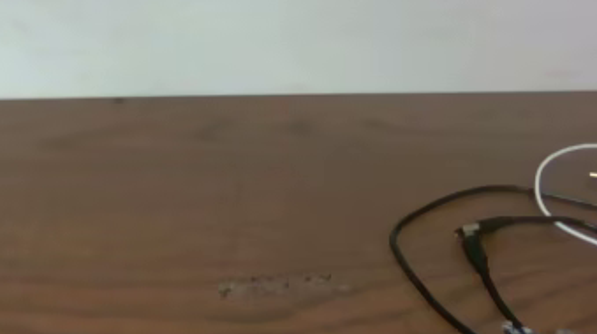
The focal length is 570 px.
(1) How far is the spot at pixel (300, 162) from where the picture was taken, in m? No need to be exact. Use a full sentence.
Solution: Seen from the camera, the spot at pixel (300, 162) lies at a depth of 0.50 meters.
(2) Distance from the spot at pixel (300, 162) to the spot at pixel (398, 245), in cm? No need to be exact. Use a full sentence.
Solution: The direct distance between the spot at pixel (398, 245) and the spot at pixel (300, 162) works out to 13 centimeters.
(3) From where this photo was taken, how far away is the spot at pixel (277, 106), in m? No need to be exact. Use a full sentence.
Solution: The range from the camera to the spot at pixel (277, 106) is 0.60 meters.
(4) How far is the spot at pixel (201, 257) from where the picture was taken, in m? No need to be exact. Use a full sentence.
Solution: From the viewpoint of this photo, the spot at pixel (201, 257) is 0.38 meters away.
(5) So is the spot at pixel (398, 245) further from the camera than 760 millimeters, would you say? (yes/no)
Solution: No
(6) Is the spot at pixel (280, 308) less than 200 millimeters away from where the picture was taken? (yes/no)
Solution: No
